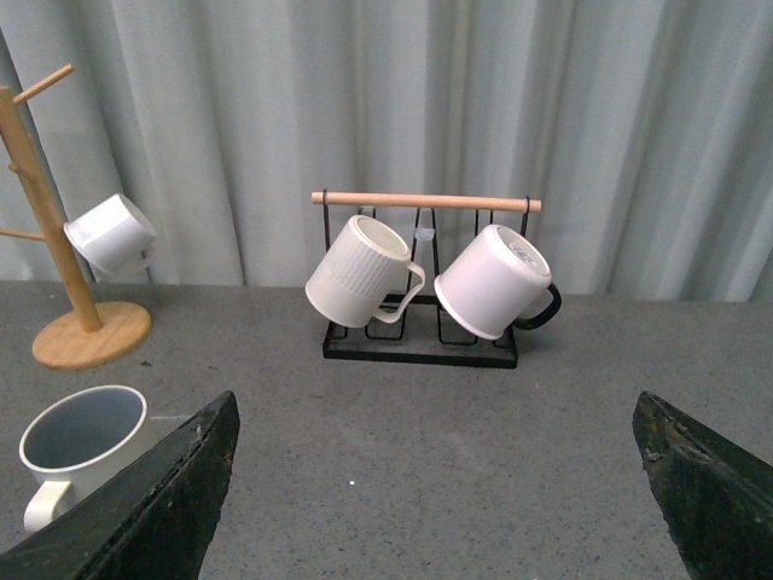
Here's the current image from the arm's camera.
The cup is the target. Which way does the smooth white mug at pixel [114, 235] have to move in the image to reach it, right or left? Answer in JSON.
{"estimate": "right"}
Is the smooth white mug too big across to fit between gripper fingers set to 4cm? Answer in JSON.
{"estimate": true}
